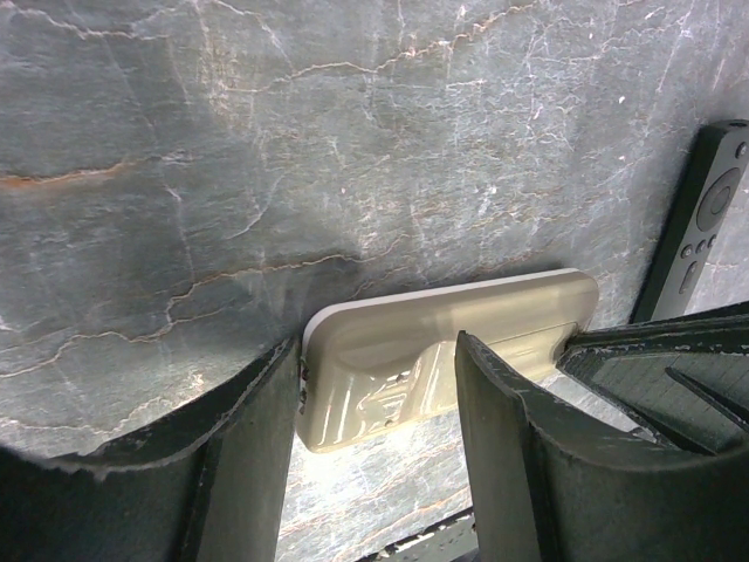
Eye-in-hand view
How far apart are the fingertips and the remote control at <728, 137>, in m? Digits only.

0.187

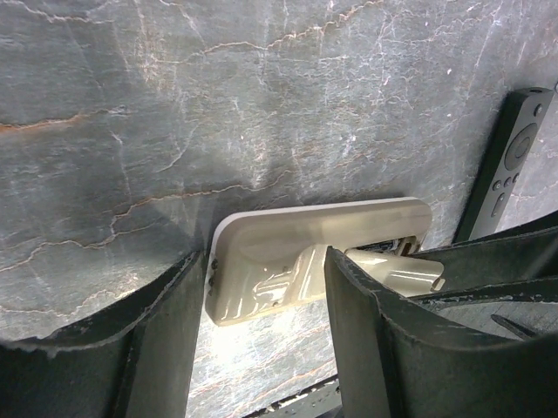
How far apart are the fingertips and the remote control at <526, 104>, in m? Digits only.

0.187

